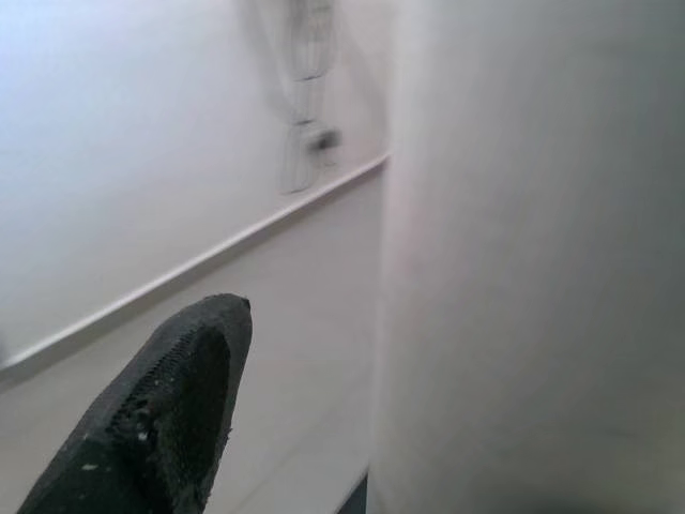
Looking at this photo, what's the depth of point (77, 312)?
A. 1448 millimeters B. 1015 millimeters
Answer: B
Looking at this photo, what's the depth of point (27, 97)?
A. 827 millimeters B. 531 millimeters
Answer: A
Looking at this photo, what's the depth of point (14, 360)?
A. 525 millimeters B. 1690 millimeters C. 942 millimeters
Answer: C
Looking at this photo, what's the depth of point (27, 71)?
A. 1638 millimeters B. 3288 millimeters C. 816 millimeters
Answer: C
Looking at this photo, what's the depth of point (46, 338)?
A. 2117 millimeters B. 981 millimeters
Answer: B
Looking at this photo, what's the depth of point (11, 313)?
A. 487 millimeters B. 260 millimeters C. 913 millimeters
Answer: C
